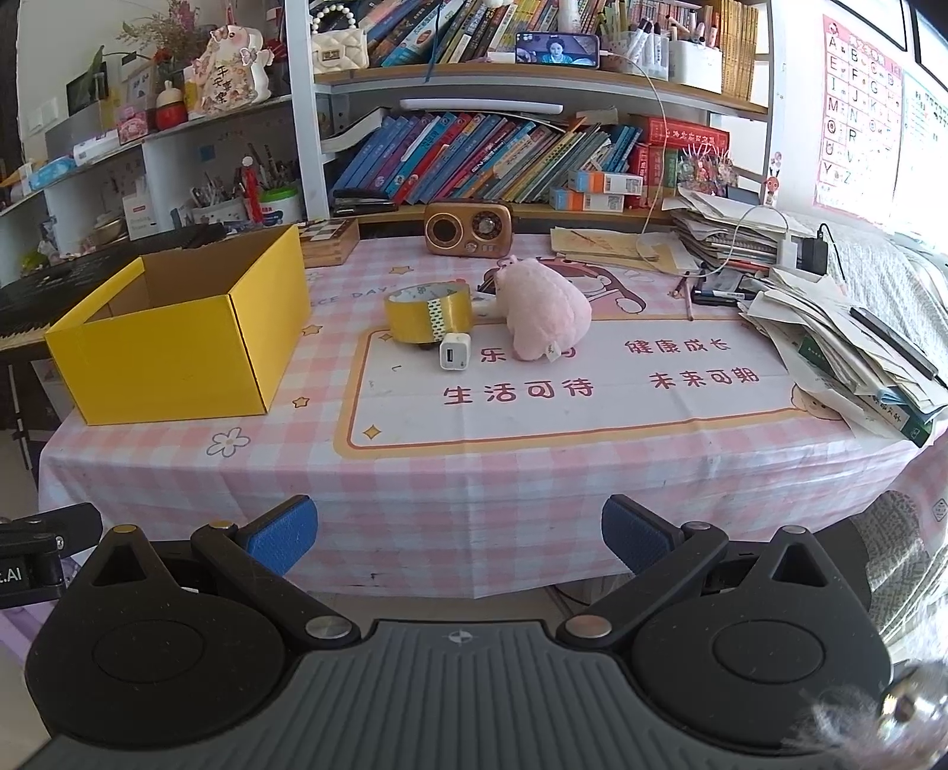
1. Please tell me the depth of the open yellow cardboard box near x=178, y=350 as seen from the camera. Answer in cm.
Estimated at 32.0 centimetres.
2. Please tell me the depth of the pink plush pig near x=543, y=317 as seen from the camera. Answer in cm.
Estimated at 38.8 centimetres.
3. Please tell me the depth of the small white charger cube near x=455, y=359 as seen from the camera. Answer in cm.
Estimated at 40.5 centimetres.
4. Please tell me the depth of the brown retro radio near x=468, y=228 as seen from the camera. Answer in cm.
Estimated at 64.4 centimetres.
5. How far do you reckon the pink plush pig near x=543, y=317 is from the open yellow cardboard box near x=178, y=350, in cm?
roughly 32.1 centimetres
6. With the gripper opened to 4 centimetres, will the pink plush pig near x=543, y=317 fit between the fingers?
No
